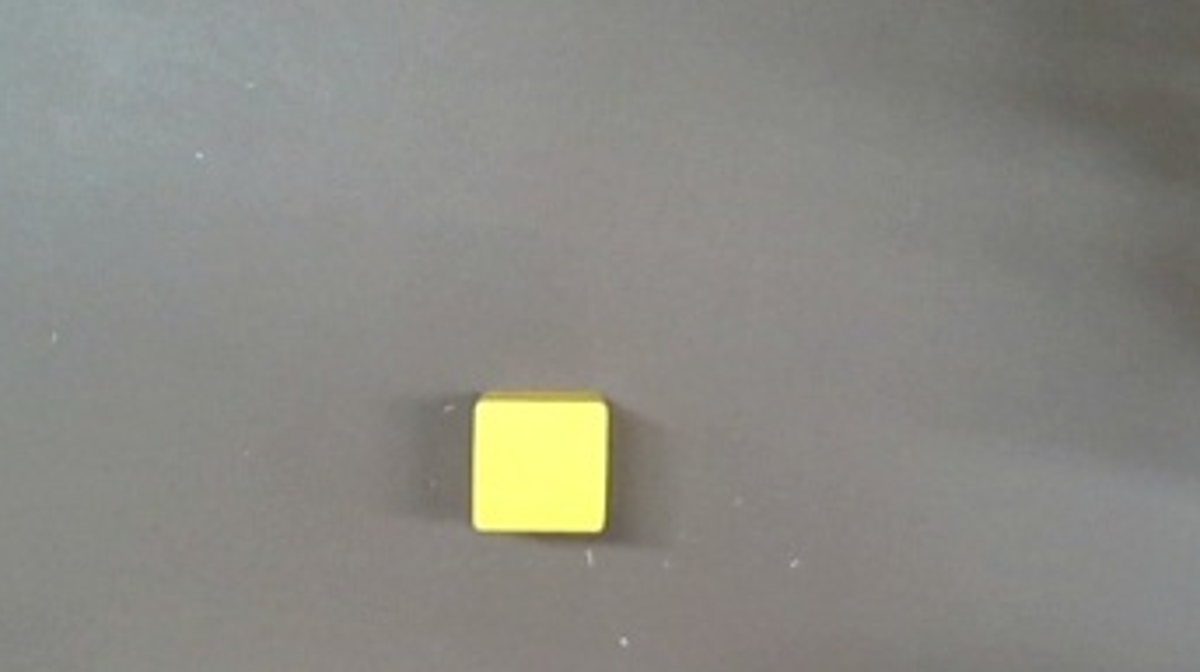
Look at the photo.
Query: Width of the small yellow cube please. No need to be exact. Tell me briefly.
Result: It measures about 2 in.
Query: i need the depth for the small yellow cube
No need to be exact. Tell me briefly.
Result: Approximately 20 in.
